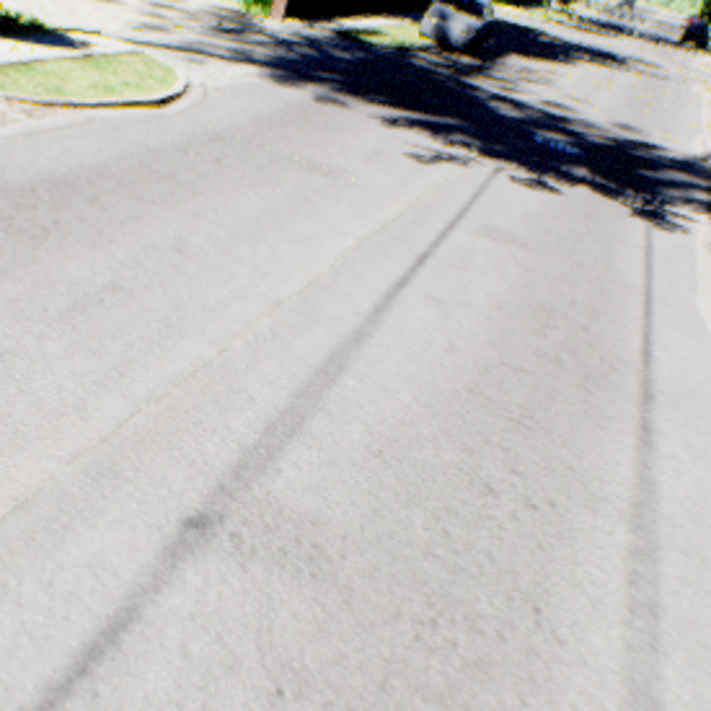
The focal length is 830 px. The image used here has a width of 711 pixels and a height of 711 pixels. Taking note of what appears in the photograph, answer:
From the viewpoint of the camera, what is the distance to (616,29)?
6869 centimetres

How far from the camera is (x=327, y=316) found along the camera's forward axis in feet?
26.6

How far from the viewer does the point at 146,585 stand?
4.32m

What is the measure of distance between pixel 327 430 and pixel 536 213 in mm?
8537

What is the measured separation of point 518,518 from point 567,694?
156 cm

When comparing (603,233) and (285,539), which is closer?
(285,539)

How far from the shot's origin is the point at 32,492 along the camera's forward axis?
4.68m

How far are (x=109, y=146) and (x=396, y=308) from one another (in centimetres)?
472

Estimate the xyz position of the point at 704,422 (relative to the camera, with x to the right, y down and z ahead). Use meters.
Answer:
(3.28, 0.69, 8.46)

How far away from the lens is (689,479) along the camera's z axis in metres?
7.32

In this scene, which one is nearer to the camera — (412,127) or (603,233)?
(603,233)

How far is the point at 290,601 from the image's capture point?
4.58 meters

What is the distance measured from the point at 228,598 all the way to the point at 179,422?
5.58 feet

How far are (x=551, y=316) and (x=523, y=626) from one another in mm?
5360

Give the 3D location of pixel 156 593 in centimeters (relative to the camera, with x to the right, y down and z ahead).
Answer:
(-109, 130, 430)

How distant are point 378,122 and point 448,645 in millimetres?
13237

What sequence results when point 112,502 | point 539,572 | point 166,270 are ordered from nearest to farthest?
point 112,502 → point 539,572 → point 166,270

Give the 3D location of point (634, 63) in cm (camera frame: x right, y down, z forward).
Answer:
(1329, -1405, 4461)

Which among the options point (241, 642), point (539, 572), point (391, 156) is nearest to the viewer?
point (241, 642)

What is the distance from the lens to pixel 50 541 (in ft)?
14.4

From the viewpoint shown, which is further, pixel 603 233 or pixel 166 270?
pixel 603 233

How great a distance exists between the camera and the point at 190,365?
21.4ft

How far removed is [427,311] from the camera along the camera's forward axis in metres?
8.92
